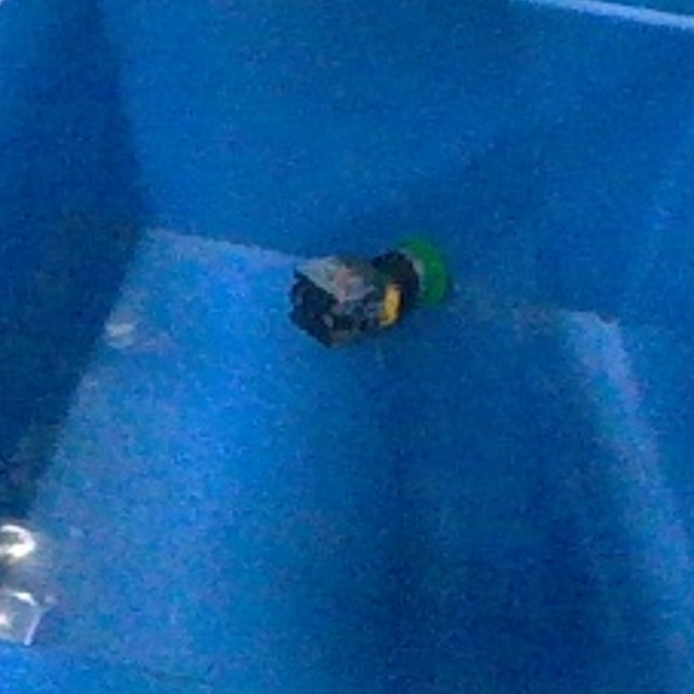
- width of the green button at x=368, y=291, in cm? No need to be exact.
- Just about 4 cm.
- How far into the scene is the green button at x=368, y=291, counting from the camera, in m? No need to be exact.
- About 0.60 m.
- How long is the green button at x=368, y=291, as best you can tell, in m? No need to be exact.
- Best guess, 0.09 m.
